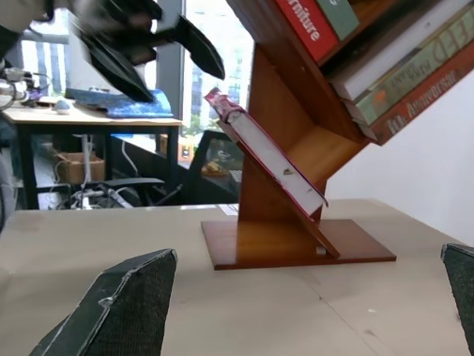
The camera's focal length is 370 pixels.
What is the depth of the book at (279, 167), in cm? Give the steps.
True size: about 21.2 cm
Endpoints: (209, 93), (319, 209)
Size in the image = sqrt((319 - 209)^2 + (209 - 93)^2) = 160 px
Distance = focal length * true size / size in the image = 370 * 21.2 / 160 = 49.0 cm
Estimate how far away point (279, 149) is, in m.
0.471
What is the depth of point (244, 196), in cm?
66.1
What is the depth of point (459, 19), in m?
0.457
